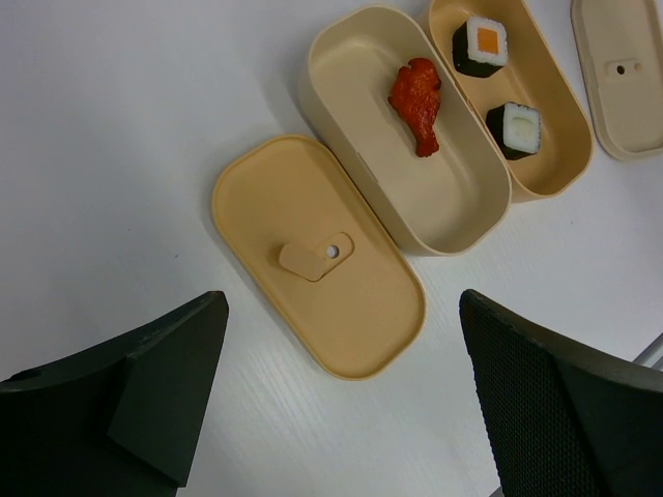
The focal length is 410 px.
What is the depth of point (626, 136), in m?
0.412
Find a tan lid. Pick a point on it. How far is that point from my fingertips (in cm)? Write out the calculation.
Where the fingertips would meet: at (339, 301), depth: about 14.9 cm
Tan lid: at (363, 300), depth: about 30.8 cm
Ahead = object depth - fingertip depth = 30.8 - 14.9 = 15.9 cm
Right of the fingertips: about 1.9 cm
Down from the fingertips: about 2.0 cm
Total distance = sqrt(ahead^2 + right^2 + down^2) = sqrt(15.9^2 + 1.9^2 + 2.0^2) = 16.1 cm
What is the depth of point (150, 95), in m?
0.273
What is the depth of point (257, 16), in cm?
30.0
